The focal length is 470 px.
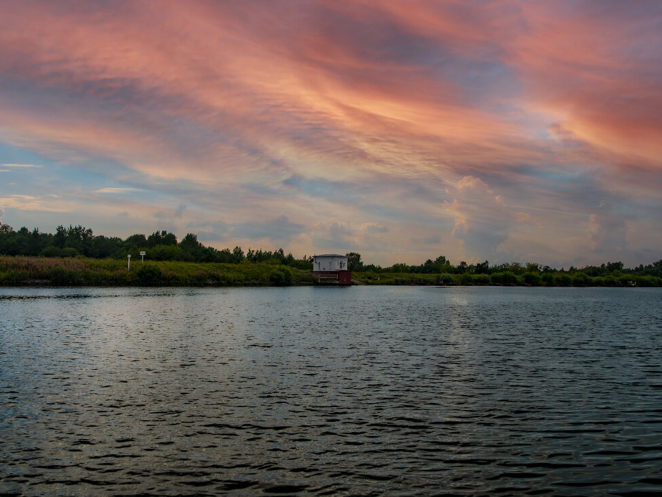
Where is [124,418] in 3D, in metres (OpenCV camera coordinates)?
(-8.06, 6.66, 18.67)

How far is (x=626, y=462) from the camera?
1438cm

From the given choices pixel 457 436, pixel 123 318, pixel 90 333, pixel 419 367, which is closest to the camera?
pixel 457 436

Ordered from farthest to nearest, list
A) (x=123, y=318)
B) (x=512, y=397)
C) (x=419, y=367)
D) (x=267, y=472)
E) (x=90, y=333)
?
1. (x=123, y=318)
2. (x=90, y=333)
3. (x=419, y=367)
4. (x=512, y=397)
5. (x=267, y=472)

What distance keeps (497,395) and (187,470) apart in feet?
49.0

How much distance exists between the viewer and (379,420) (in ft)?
60.7

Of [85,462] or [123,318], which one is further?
[123,318]

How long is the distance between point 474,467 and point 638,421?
9.17 meters

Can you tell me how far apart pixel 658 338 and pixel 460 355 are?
24274 mm

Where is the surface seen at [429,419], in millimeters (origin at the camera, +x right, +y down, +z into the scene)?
(3930, 6792, 18608)

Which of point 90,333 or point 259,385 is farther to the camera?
point 90,333

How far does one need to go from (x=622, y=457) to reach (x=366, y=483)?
27.9 ft

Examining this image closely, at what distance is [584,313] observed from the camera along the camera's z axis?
75851 millimetres

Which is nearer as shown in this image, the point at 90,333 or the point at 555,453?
the point at 555,453

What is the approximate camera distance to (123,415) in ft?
62.3

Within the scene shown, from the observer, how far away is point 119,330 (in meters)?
45.5

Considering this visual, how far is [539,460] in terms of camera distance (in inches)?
570

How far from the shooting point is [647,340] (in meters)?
42.7

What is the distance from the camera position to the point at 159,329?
46.8 meters

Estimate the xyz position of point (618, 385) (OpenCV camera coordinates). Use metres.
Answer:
(15.12, 7.24, 24.47)

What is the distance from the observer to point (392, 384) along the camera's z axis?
2453 centimetres

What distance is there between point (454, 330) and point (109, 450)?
38969 mm

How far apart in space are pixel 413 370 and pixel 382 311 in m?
47.6
